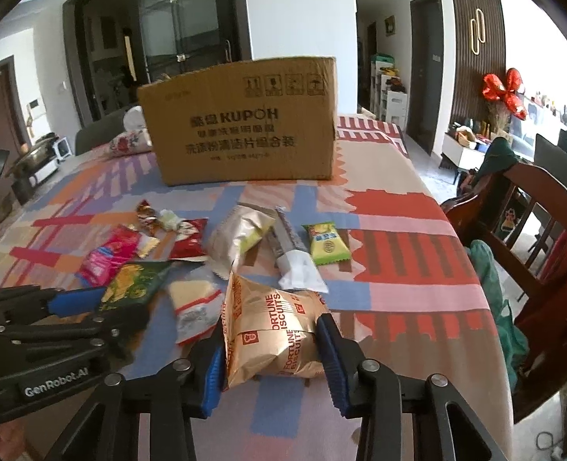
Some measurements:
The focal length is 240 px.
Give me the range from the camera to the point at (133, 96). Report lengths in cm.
Around 252.9 cm.
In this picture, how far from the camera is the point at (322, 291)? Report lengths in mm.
Around 160 mm.
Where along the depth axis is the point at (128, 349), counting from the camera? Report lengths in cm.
Around 13.0 cm.
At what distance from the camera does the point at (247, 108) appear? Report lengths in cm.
Around 23.5 cm.
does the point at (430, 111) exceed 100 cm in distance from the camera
Yes.
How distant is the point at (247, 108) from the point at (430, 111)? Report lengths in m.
Around 3.070 m.
